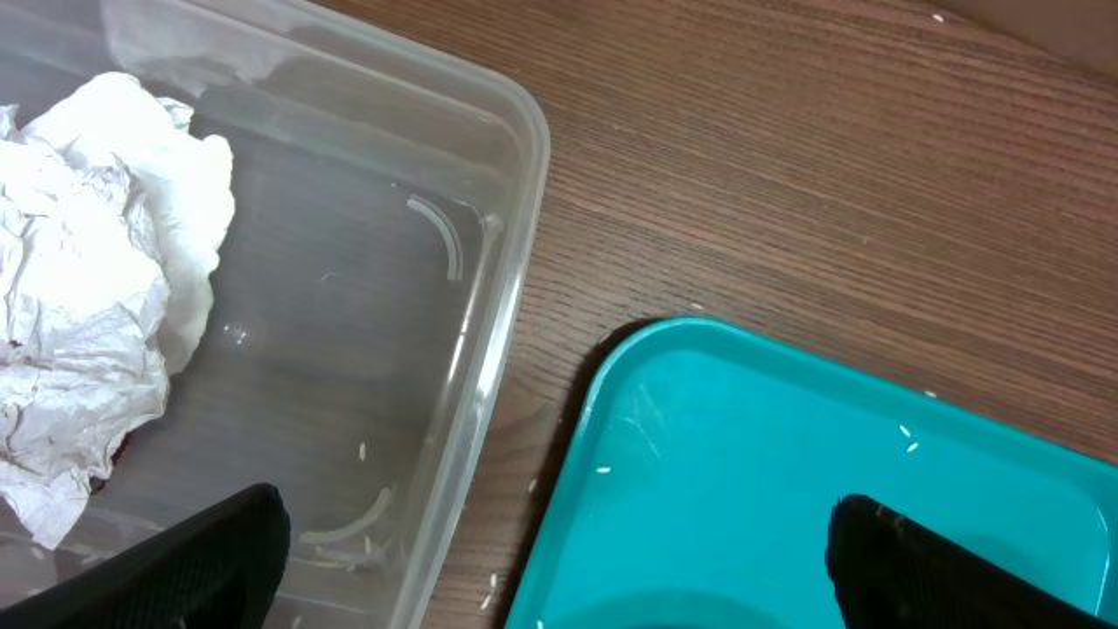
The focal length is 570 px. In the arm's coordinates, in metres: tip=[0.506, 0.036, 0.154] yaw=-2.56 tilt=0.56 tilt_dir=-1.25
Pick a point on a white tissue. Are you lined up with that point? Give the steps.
White tissue: at (114, 184)
Where the gripper would land: (501, 423)
Offset right in the picture ≈ -0.131 m
Offset up in the picture ≈ 0.084 m
Picture right, in the arm's axes = (cos(yaw), sin(yaw)) = (cos(-2.56), sin(-2.56)) = (-0.836, -0.549)
Picture up, in the arm's axes = (-sin(yaw), cos(yaw)) = (0.549, -0.836)
Move = offset right * picture right + offset up * picture up = -0.131 * (-0.836, -0.549) + 0.084 * (0.549, -0.836) = (0.156, 0.002) m
Goal = tip + move = (0.506, 0.036) + (0.156, 0.002) = (0.662, 0.038) m
Length of the move = sqrt(0.156^2 + 0.002^2) = 0.156 m
Lined up (within 0.02 m)? 0.156 >= 0.02, so no
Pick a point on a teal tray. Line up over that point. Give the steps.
Teal tray: at (736, 430)
Where the gripper would land: (501, 423)
Offset right in the picture ≈ 0.107 m
Offset up in the picture ≈ -0.005 m
Picture right, in the arm's axes = (cos(yaw), sin(yaw)) = (cos(-2.56), sin(-2.56)) = (-0.836, -0.549)
Picture up, in the arm's axes = (-sin(yaw), cos(yaw)) = (0.549, -0.836)
Move = offset right * picture right + offset up * picture up = 0.107 * (-0.836, -0.549) + (-0.005) * (0.549, -0.836) = (-0.092, -0.055) m
Goal = tip + move = (0.506, 0.036) + (-0.092, -0.055) = (0.414, -0.019) m
Length of the move = sqrt((-0.092)^2 + (-0.055)^2) = 0.107 m
Lined up already (within 0.02 m)? 0.107 >= 0.02, so no
